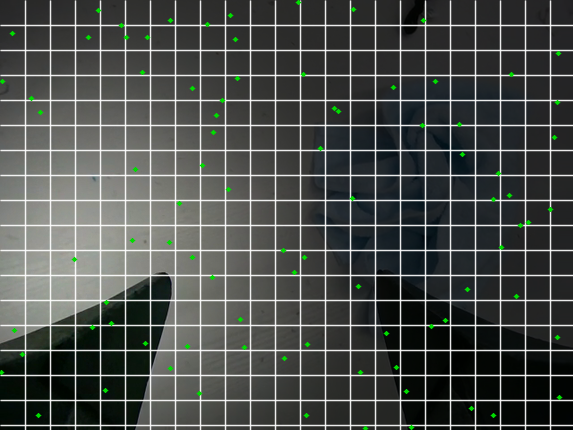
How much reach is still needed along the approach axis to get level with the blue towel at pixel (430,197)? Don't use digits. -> Five inches.
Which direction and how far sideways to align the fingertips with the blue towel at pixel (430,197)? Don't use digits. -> Right by five inches.
